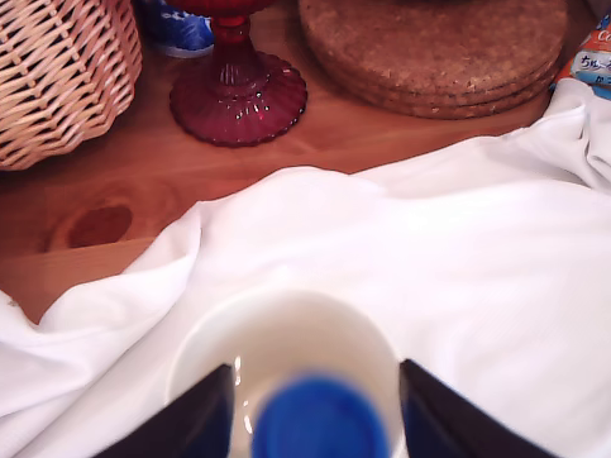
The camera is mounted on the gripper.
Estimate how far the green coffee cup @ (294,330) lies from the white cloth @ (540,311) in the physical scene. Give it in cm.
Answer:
15.5 centimeters
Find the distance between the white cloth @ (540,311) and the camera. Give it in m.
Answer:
0.316 meters
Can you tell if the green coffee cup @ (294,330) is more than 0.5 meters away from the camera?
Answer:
No
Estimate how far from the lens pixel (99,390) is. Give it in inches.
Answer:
10.6 inches
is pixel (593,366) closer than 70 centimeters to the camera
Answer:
Yes
